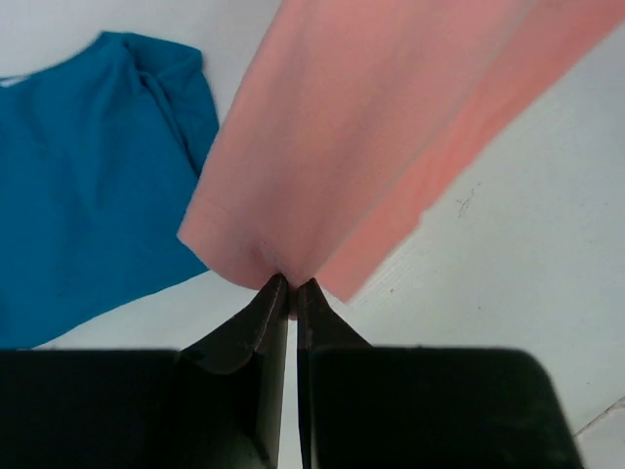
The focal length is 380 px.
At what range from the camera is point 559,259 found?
37.8 cm

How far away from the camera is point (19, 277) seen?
0.315m

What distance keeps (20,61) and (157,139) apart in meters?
0.134

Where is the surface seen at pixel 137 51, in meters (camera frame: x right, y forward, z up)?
(-0.137, 0.302, 0.152)

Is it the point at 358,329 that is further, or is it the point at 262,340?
the point at 358,329

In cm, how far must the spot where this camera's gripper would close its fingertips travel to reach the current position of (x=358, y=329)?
24.1

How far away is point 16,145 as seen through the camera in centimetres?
30.3

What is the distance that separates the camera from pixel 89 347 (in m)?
0.355

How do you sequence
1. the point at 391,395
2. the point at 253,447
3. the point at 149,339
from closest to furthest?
1. the point at 391,395
2. the point at 253,447
3. the point at 149,339

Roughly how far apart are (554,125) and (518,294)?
0.165 metres

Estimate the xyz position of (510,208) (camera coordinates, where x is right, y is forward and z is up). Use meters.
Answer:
(0.194, 0.364, 0.031)

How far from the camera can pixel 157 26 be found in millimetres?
313

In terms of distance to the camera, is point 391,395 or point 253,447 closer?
point 391,395

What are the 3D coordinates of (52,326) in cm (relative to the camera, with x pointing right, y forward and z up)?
(-22.0, 32.4, -7.4)

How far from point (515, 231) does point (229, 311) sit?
285mm

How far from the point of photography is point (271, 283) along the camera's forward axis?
0.131 m

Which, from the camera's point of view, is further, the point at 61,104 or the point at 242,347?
the point at 61,104

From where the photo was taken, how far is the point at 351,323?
371mm

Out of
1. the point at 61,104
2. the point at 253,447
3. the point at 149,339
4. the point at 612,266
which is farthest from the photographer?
the point at 612,266

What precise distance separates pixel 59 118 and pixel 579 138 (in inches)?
18.10

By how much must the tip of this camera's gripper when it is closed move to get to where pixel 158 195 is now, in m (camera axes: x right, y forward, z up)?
(-0.114, 0.155, 0.053)

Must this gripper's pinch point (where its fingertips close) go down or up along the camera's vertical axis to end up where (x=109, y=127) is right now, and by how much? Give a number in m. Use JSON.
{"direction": "up", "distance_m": 0.107}

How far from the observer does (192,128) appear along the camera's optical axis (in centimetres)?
31.5

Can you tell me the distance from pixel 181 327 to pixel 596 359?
0.431m

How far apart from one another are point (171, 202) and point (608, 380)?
481 mm

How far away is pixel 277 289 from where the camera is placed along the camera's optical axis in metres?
0.124

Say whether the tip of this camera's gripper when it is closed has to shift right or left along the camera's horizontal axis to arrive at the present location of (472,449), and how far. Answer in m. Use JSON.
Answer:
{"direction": "right", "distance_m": 0.018}
